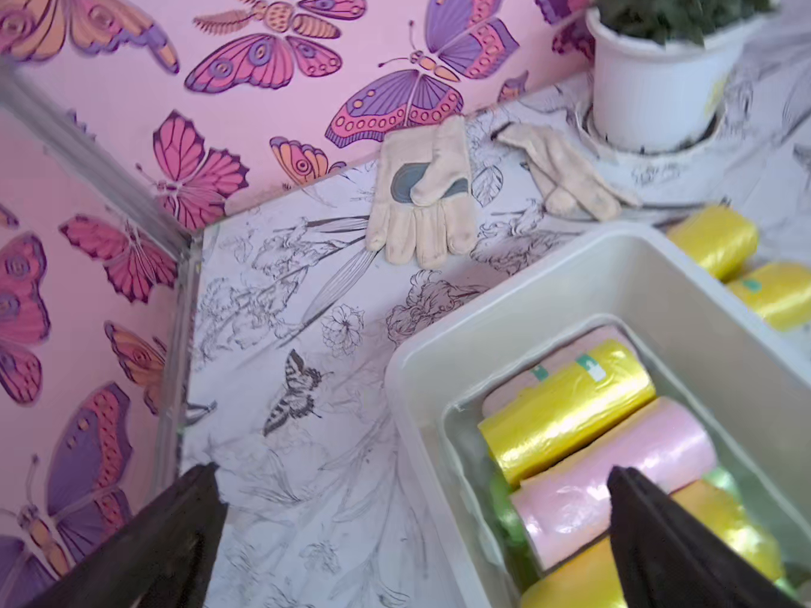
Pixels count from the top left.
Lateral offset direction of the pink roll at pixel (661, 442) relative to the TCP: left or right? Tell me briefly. Right, no doubt.
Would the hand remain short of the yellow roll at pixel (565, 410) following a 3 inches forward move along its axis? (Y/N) Y
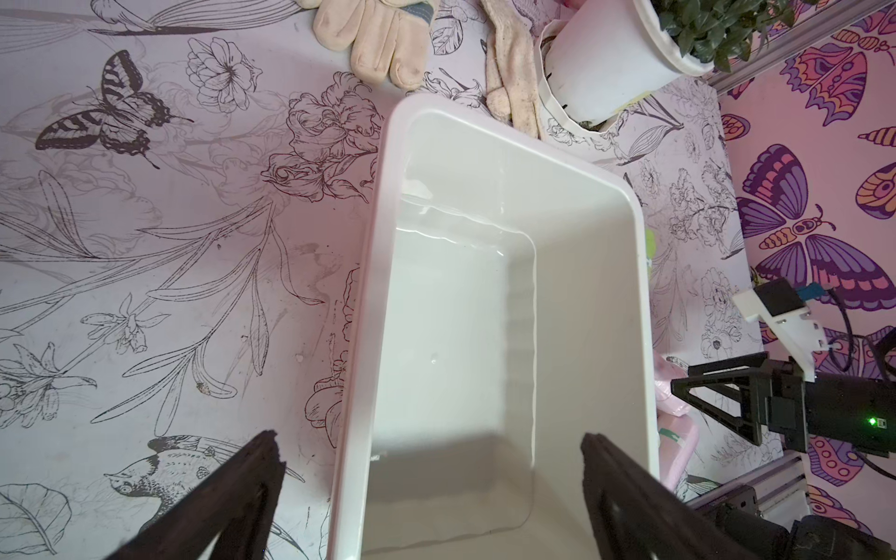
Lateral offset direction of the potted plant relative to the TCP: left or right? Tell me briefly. Right, no doubt.
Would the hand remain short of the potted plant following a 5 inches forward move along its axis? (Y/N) Y
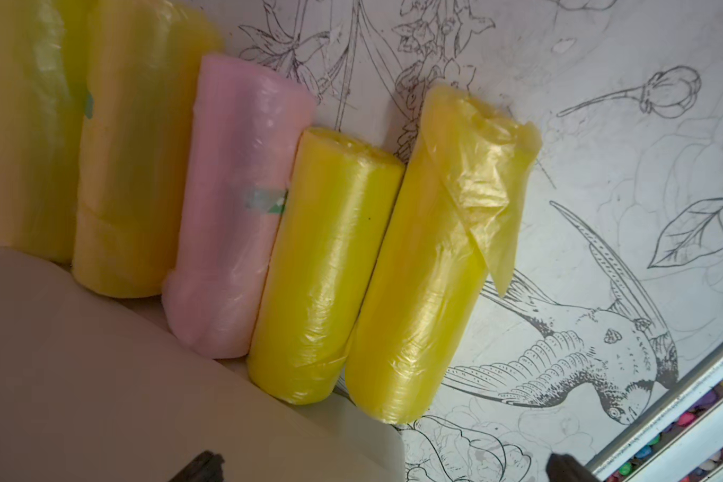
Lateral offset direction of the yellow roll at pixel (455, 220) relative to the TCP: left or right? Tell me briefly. Right, no doubt.
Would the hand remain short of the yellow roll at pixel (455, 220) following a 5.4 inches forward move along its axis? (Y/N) N
